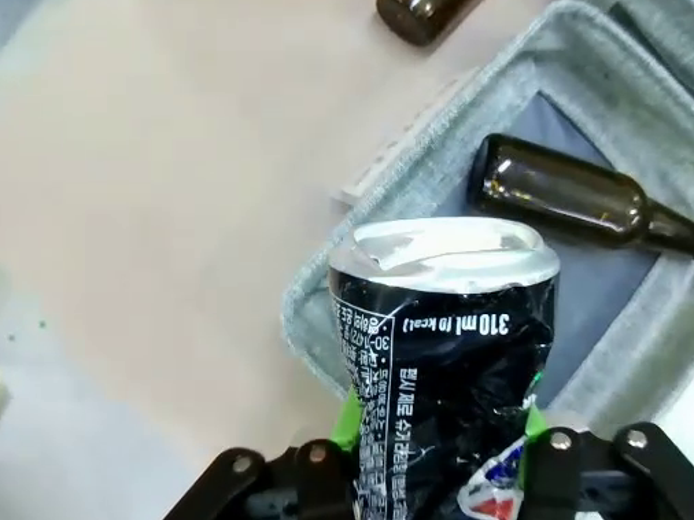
Query: What's the distance to the dark can at (x=443, y=358) from the camera position? Use a full sentence.
Result: Seen from the camera, the dark can at (x=443, y=358) lies at a depth of 98 mm.
Query: Please identify which of point (x=207, y=173) and point (x=477, y=399) is nearest the camera. Use a full sentence.
Result: Of point (x=477, y=399) and point (x=207, y=173), the one nearer the lens is point (x=477, y=399).
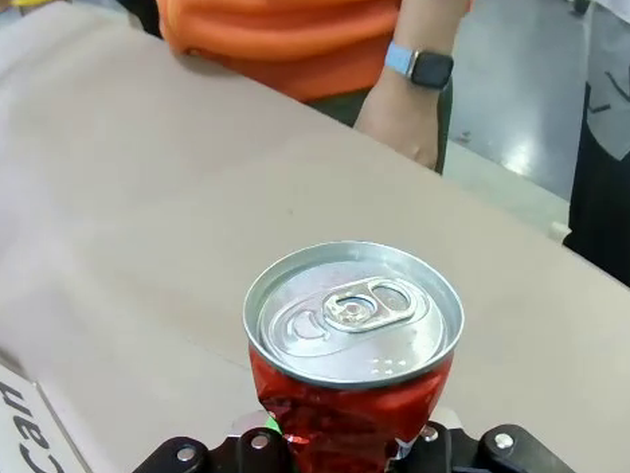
Query: What's the distance to the dented red can at (x=353, y=384) from the camera position? Use a full sentence.
Result: Seen from the camera, the dented red can at (x=353, y=384) lies at a depth of 95 mm.
Query: Please identify which of point (x=540, y=245) and point (x=293, y=116) is nearest the camera. Use a full sentence.
Result: Of point (x=293, y=116) and point (x=540, y=245), the one nearer the lens is point (x=540, y=245).
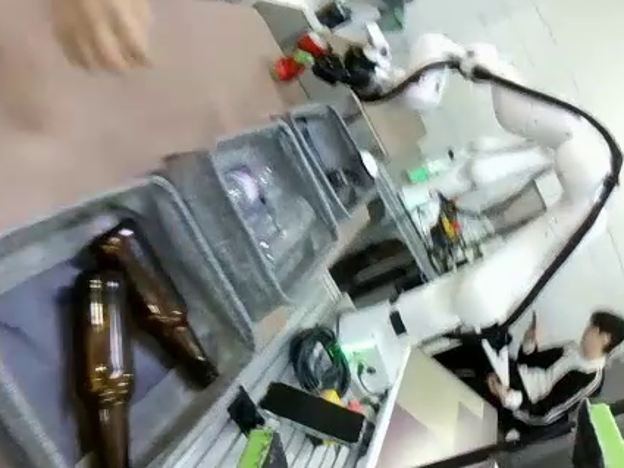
Query: What's the distance to the brown bottles at (x=121, y=354) from the camera position? Use a full sentence.
Result: Seen from the camera, the brown bottles at (x=121, y=354) lie at a depth of 436 mm.
Query: Please identify which of point (x=385, y=257) and point (x=44, y=197) is nearest the camera. Use a full sentence.
Result: Of point (x=44, y=197) and point (x=385, y=257), the one nearer the lens is point (x=44, y=197).
